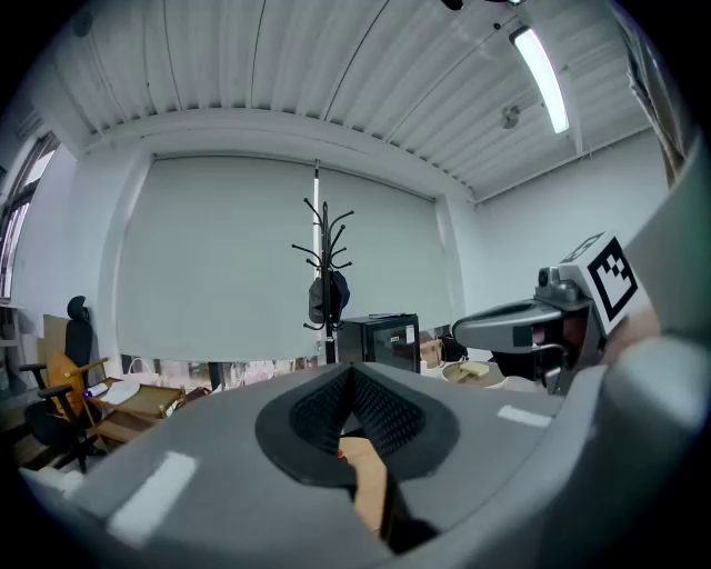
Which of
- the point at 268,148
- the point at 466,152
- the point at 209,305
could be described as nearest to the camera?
the point at 209,305

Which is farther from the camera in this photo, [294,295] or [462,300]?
[462,300]

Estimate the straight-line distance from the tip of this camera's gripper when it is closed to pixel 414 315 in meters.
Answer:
0.972

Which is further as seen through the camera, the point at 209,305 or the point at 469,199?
the point at 469,199

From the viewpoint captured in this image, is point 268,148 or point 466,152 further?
point 466,152

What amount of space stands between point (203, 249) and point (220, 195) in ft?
1.655

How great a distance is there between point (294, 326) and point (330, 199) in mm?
1224

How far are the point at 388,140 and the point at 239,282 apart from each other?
2.145 m

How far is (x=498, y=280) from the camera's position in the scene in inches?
89.81

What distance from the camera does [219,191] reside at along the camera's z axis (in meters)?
1.126

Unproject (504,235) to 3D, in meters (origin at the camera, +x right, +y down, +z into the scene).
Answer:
(2.546, -0.770, 2.178)

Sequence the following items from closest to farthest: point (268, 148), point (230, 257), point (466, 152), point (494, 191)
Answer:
point (230, 257), point (268, 148), point (466, 152), point (494, 191)

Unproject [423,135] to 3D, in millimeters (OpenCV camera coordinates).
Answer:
(833, -1706, 1499)

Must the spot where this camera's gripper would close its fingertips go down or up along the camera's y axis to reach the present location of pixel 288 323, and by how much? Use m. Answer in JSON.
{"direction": "down", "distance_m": 0.283}

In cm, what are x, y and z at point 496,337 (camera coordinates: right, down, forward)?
(12.1, 4.8, 11.2)

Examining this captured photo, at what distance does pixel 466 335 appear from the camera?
0.136m

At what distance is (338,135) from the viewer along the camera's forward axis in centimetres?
138.2

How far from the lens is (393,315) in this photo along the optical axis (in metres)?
1.048

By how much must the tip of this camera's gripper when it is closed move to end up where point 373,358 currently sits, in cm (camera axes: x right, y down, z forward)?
(10.2, 34.4, 70.0)

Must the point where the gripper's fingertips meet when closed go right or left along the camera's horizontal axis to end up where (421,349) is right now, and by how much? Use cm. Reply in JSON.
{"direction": "right", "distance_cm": 74.1}

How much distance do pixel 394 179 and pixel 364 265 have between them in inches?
49.68

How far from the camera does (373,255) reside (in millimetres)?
1654

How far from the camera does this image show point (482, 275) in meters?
2.225

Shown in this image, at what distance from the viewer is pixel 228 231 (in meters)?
1.136

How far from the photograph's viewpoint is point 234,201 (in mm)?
1178

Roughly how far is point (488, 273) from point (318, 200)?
2787 millimetres

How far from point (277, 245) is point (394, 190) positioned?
5.238ft
